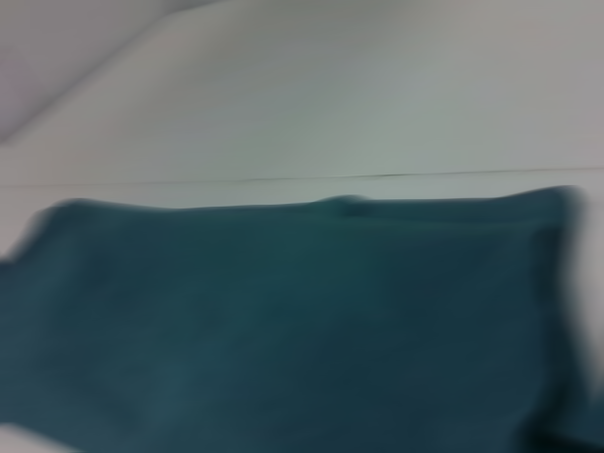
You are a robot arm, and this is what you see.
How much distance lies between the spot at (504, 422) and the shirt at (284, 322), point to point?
157 mm

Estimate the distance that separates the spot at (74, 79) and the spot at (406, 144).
770 mm

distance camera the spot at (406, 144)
510 mm

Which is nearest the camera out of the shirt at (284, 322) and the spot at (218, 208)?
The shirt at (284, 322)

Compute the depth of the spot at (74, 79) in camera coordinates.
1051 mm

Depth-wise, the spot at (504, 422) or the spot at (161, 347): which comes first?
The spot at (504, 422)

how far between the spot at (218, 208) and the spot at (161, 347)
172 mm

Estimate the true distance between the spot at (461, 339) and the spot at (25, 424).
301 mm

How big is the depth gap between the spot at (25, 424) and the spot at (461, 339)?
78 mm

